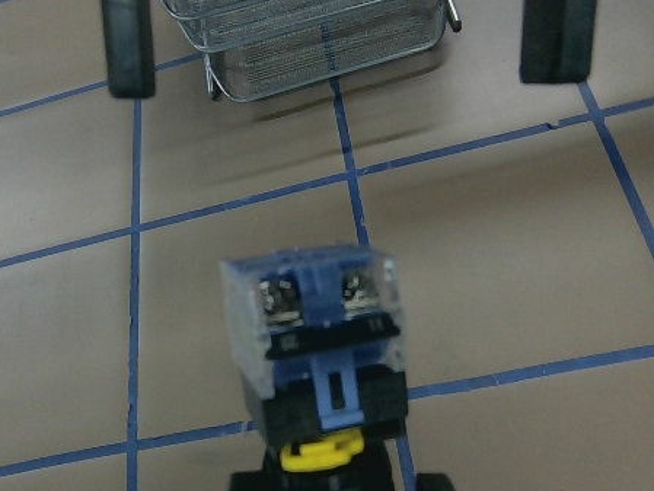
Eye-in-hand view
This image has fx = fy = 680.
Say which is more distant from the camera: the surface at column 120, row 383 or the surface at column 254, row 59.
surface at column 254, row 59
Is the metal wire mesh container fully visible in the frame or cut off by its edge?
It is cut off by the top edge of the frame.
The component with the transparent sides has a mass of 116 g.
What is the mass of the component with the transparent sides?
116 g
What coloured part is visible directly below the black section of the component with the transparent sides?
A yellow part.
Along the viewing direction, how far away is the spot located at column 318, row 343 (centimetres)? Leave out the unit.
13.0
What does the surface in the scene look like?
It is a flat beige surface marked with a grid of blue lines.
